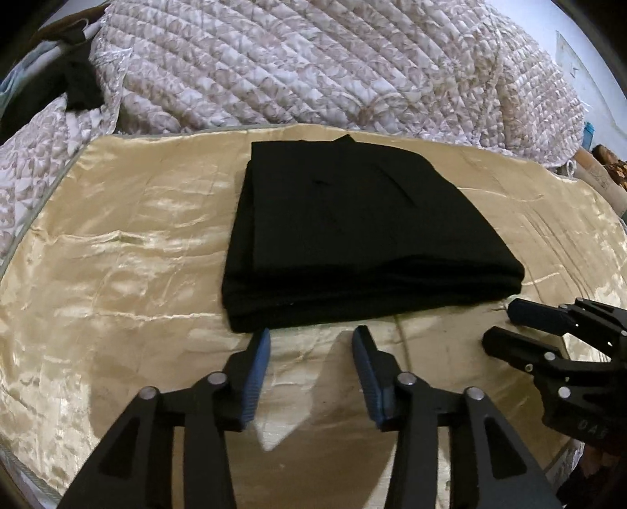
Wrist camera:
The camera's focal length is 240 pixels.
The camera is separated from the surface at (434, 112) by thirty-seven centimetres.
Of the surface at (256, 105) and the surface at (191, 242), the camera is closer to the surface at (191, 242).
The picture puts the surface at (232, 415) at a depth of six centimetres.
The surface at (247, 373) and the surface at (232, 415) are two centimetres apart.
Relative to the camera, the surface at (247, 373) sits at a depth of eight centimetres.
